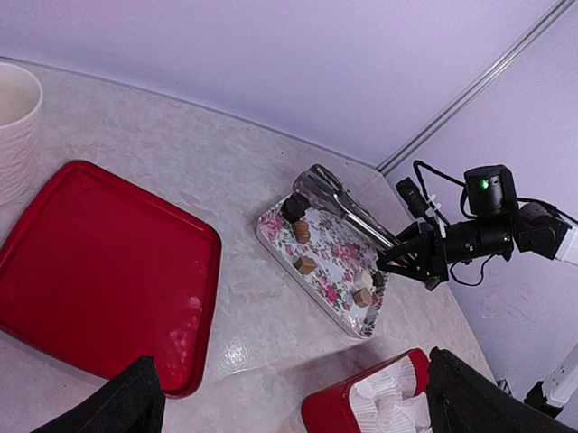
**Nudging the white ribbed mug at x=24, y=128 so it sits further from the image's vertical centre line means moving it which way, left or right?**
left

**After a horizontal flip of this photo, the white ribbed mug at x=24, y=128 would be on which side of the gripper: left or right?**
right

